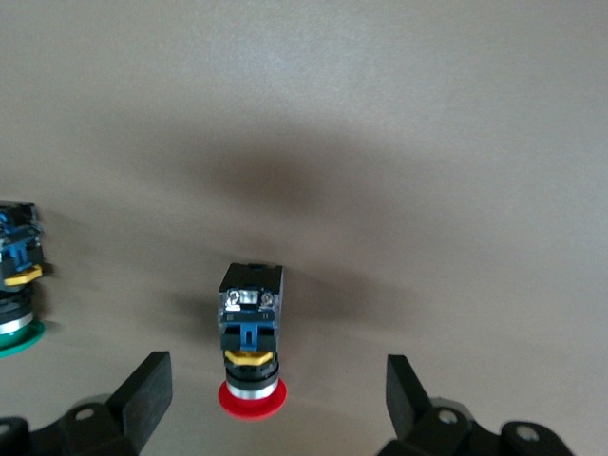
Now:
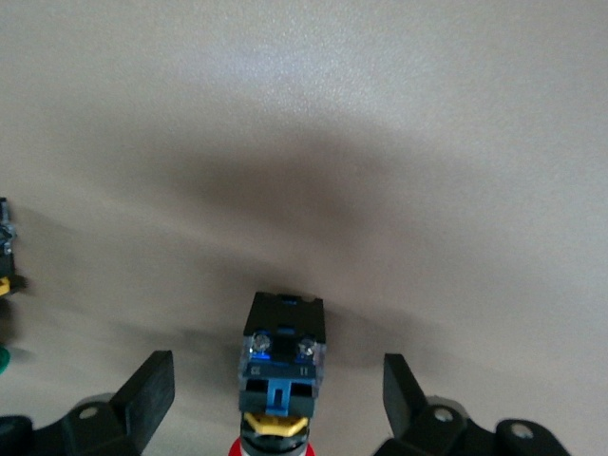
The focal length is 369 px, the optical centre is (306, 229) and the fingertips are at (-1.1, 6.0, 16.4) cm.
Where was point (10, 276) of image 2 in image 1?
[41, 264]
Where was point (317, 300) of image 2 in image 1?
[278, 267]
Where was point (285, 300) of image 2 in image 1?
[253, 268]
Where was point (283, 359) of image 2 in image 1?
[250, 308]
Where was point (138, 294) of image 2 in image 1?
[141, 271]
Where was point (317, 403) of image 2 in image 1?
[279, 341]
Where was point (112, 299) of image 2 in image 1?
[121, 277]
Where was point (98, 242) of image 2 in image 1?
[107, 232]
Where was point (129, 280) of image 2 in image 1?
[134, 261]
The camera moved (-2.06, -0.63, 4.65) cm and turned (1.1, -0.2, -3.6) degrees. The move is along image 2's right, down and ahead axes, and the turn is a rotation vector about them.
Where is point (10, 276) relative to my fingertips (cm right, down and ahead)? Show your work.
In image 1: (41, 264)
Lens distortion: small
Without the rotation = (41, 264) rotated by (-1.1, 0.2, 3.6) degrees = (41, 254)
Parallax in x = 41 - 10 = 31 px
Pixels from centre = 41 - 306 = -265 px
Depth = (focal length * move right - pixels from centre * move ahead) / parallax = (369 * (-2.06) - (-265) * 4.65) / 31 = (-760.14 - (-1232.25)) / 31 = 472.11 / 31 = 15.2 cm
Right of the camera = (x - centre x) * depth / focal length = (10 - 306) * 15.2 / 369 = -12.2 cm
Down from the camera = (y - centre y) * depth / focal length = (276 - 229) * 15.2 / 369 = 1.9 cm
Offset = (right, down, depth) - fingertips = (-12.2, 1.9, 15.2) - (-1.1, 6.0, 16.4) = (-11.1, -4.1, -1.2) cm
Between the fingers? no
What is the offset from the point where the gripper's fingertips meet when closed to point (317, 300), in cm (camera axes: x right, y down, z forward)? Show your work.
In image 1: (278, 267)
Lens distortion: small
Without the rotation = (278, 267) rotated by (-1.1, 0.2, 3.6) degrees = (277, 272)
Parallax in x = 277 - 317 = -40 px
Pixels from centre = 277 - 306 = -29 px
Depth = (focal length * move right - pixels from centre * move ahead) / parallax = (369 * (-2.06) - (-29) * 4.65) / (-40) = (-760.14 - (-134.85)) / (-40) = -625.29 / (-40) = 15.6 cm
Right of the camera = (x - centre x) * depth / focal length = (317 - 306) * 15.6 / 369 = 0.5 cm
Down from the camera = (y - centre y) * depth / focal length = (300 - 229) * 15.6 / 369 = 3.0 cm
Offset = (right, down, depth) - fingertips = (0.5, 3.0, 15.6) - (-1.1, 6.0, 16.4) = (1.6, -3.0, -0.8) cm
Between the fingers? no
